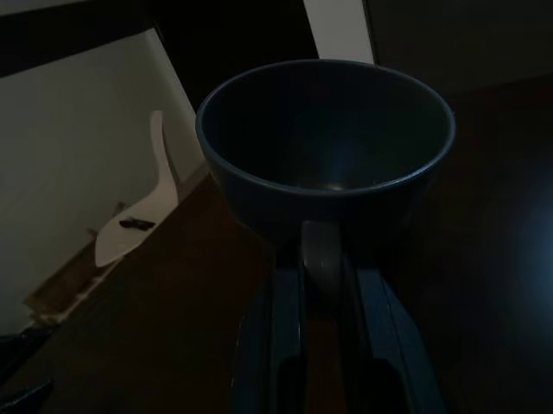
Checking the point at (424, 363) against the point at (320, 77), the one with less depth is the point at (424, 363).
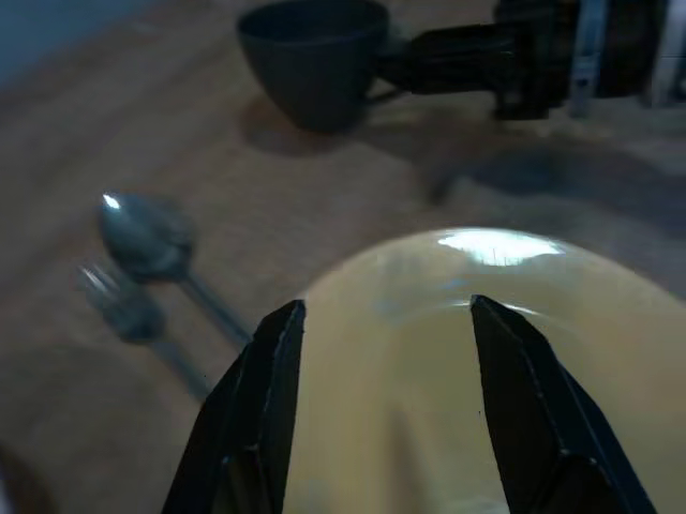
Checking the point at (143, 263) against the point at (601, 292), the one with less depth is the point at (601, 292).
